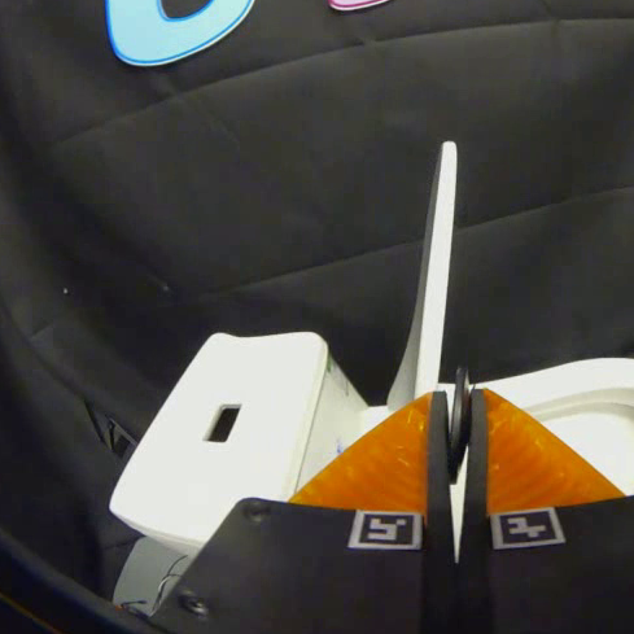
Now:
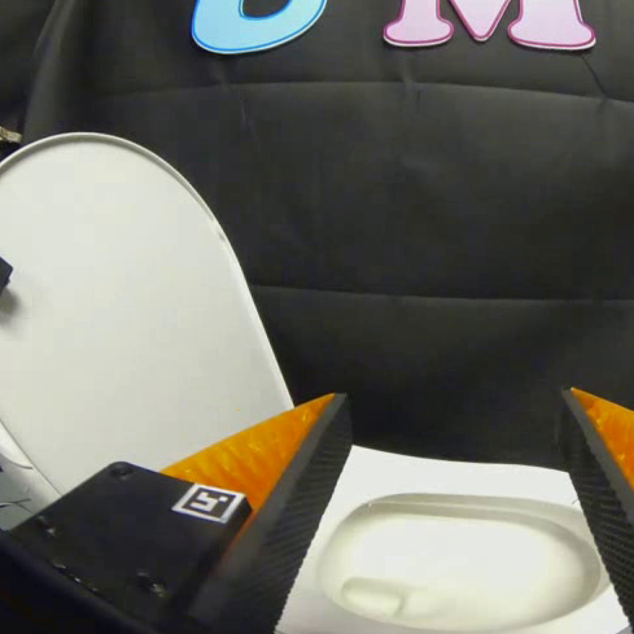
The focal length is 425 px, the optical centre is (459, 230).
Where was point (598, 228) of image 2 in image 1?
[575, 140]
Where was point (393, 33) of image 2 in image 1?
out of view
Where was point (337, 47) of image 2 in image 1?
[283, 26]
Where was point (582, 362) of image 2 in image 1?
[585, 255]
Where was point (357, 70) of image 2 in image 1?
[312, 44]
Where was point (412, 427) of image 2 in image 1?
[467, 347]
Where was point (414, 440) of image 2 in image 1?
[472, 358]
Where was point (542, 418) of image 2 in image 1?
[570, 312]
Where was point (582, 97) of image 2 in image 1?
[536, 23]
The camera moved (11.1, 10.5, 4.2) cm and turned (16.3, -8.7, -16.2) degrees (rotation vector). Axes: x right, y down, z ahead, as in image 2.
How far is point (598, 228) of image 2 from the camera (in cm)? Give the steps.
In image 1: (575, 140)
Lens distortion: too large to triangulate
Depth ≈ 68.1 cm
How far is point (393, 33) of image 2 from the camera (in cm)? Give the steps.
In image 1: out of view, so can't triangulate
Depth ≈ 64.9 cm
